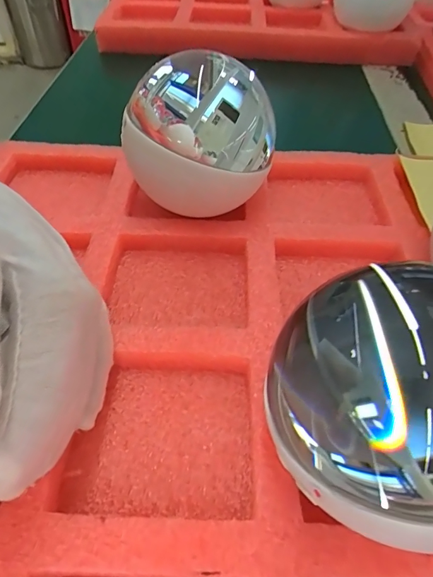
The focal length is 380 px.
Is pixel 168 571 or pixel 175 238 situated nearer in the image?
pixel 168 571

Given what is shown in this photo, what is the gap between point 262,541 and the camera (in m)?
0.112

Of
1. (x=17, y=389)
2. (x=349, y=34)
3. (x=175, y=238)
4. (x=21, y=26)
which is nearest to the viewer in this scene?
(x=17, y=389)

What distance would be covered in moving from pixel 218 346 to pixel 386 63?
0.398m

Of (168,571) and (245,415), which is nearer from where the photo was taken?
(168,571)

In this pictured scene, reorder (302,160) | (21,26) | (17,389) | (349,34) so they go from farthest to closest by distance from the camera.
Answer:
1. (21,26)
2. (349,34)
3. (302,160)
4. (17,389)

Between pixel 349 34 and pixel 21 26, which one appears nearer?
pixel 349 34

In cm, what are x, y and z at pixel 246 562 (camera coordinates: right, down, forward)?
(0.9, 7.8, 10.9)

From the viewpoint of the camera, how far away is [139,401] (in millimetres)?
150

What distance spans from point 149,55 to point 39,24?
6.517ft

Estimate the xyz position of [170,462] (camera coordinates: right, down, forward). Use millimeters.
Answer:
(-16, 61, 135)

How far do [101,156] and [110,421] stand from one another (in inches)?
6.51

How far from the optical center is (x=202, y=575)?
10.7cm

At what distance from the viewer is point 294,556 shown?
110 millimetres

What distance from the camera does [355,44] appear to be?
37.5 cm

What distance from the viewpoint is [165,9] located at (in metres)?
0.423

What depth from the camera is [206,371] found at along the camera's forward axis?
0.159 meters

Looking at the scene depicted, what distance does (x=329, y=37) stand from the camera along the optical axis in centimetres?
37.0

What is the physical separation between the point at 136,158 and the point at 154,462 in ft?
0.448

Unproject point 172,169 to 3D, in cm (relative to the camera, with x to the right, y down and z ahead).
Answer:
(-2.1, -5.5, 17.8)

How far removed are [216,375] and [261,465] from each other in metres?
0.042

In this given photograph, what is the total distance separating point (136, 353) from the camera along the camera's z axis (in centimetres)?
15.3
